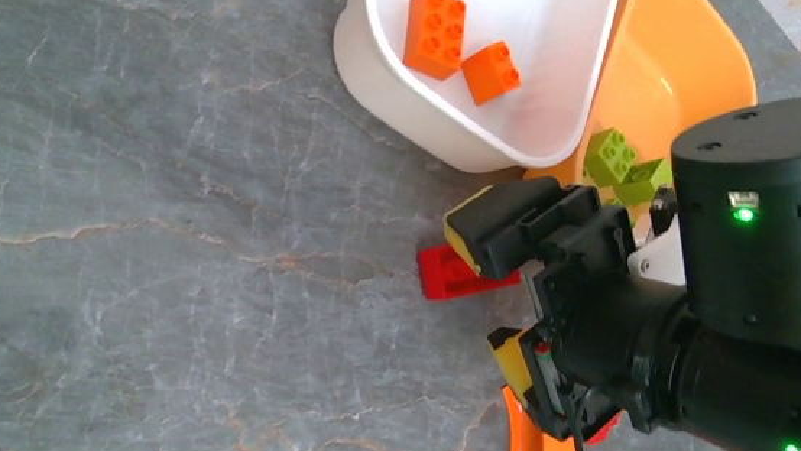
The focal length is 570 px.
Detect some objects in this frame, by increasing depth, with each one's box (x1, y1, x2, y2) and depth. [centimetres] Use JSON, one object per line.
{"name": "orange toy block", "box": [461, 42, 521, 106], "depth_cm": 36.9}
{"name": "green toy block", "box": [584, 129, 636, 188], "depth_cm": 42.6}

